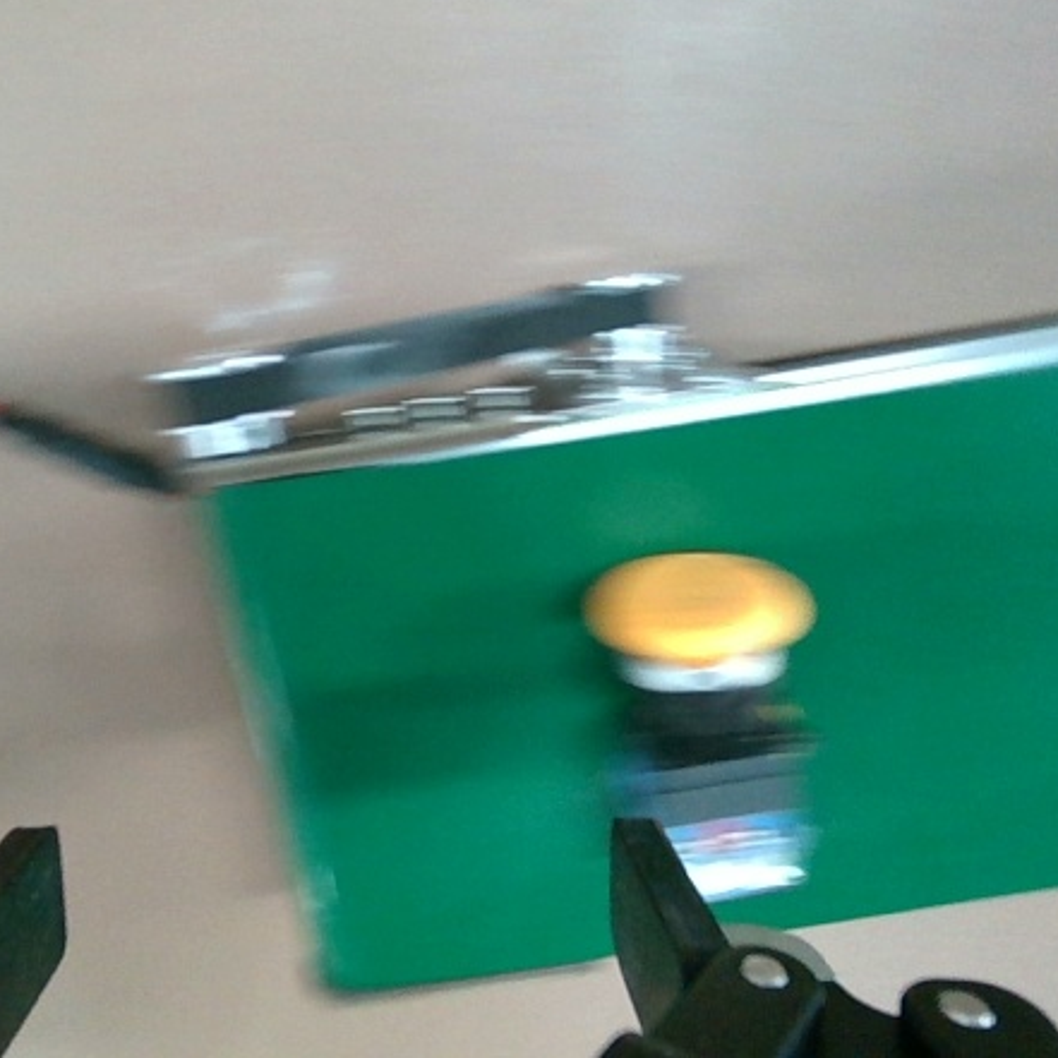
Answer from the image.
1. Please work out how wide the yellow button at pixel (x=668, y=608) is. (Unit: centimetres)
Somewhere near 2.5 centimetres.
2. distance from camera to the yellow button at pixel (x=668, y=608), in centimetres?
21.3 centimetres, roughly.
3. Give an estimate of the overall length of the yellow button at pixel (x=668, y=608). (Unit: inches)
I make the yellow button at pixel (x=668, y=608) about 2.2 inches.
